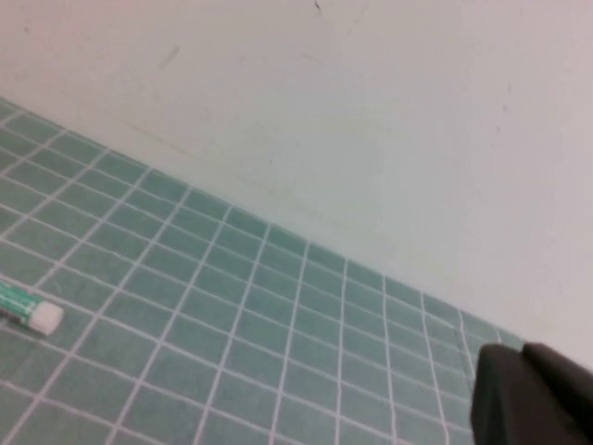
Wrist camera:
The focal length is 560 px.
Comparing the surface at (350,216) with the surface at (128,414), the object at greater depth is the surface at (350,216).
The estimated depth of the surface at (550,113) from the camera is 56.2 cm.
Along the camera's viewing axis, the surface at (234,167) is 64.0 cm out.
The surface at (429,157) is at a depth of 60.1 cm.
Judging by eye, the surface at (486,248) is 64.2 cm from the camera.
The distance separating the surface at (128,414) and the surface at (429,157) is roughly 40.2 cm.
Judging by eye, the surface at (35,131) is 60.5 cm from the camera.
